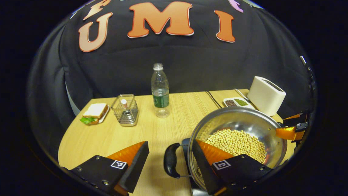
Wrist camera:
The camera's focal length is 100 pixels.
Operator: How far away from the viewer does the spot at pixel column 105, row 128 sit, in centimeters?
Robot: 26.3 centimeters from the camera.
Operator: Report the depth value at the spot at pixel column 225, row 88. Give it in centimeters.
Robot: 64.7 centimeters.
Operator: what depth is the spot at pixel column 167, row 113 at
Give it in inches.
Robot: I'd say 13.3 inches.
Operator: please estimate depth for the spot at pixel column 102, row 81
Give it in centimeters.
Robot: It's roughly 46.4 centimeters from the lens.
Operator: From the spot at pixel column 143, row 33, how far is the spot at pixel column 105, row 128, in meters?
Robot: approx 0.468 meters
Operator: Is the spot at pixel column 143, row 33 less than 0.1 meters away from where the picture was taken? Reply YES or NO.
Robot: NO
